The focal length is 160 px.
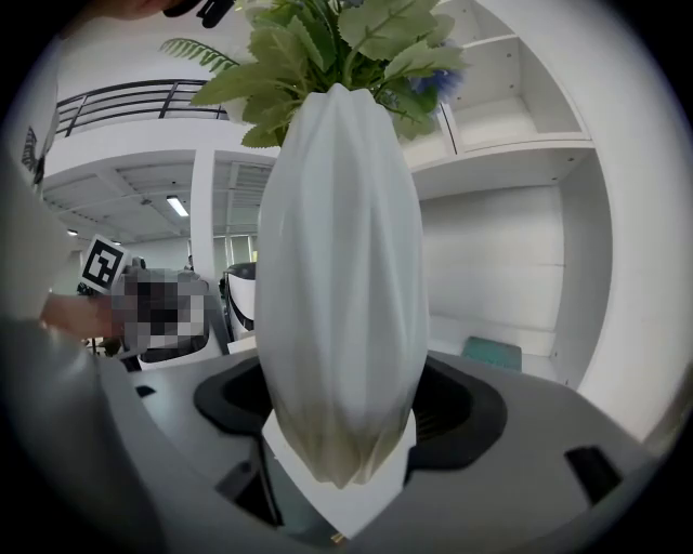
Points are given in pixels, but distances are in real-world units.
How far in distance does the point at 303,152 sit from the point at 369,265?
6.7cm

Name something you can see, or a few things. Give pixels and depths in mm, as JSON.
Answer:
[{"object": "white ribbed vase", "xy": [338, 281], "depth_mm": 71}]

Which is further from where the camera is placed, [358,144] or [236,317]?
[236,317]

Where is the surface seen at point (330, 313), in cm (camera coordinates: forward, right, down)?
(6.9, -0.7, 1.7)

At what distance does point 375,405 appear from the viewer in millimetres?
71

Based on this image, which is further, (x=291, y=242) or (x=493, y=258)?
(x=493, y=258)

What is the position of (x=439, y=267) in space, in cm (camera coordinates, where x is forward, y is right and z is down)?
(54.5, 33.2, -2.1)

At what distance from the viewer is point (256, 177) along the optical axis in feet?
6.993

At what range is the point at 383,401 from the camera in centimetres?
7.1

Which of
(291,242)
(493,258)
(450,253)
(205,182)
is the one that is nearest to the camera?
(291,242)

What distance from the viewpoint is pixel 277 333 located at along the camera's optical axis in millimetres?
71

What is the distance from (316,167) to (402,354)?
99 millimetres

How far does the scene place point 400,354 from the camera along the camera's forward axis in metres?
0.070

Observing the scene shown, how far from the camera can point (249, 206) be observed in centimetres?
311.2

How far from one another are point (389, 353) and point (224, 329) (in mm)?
1903

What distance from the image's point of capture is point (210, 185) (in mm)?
1215

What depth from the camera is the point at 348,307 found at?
70mm

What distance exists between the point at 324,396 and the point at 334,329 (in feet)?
0.117
